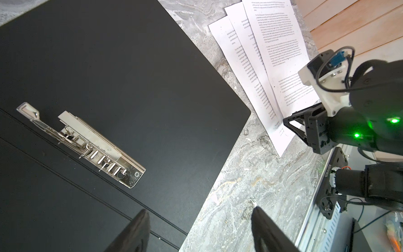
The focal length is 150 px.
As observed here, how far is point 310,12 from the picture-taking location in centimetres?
50.6

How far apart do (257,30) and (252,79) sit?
11.9 cm

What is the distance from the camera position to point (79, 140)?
0.17m

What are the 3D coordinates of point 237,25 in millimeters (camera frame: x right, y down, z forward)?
(75, -199, 326)

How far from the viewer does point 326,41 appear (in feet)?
1.71

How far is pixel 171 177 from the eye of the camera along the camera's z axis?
0.717 feet

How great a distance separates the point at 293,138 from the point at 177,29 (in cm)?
34.0

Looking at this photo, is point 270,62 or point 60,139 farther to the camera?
point 270,62

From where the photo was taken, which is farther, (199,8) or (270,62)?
(270,62)

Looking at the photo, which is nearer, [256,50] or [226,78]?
[226,78]

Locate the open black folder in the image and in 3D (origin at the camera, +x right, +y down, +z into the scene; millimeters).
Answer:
(128,59), at (-102, -85, 212)

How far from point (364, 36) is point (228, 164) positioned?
572mm

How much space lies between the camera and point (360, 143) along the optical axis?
0.22m

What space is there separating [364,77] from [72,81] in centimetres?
34.0

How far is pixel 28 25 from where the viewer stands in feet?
0.55

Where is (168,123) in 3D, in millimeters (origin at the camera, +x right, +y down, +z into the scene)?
(-49, -4, 228)

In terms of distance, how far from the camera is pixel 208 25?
11.37 inches

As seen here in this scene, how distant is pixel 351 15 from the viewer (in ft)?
1.49
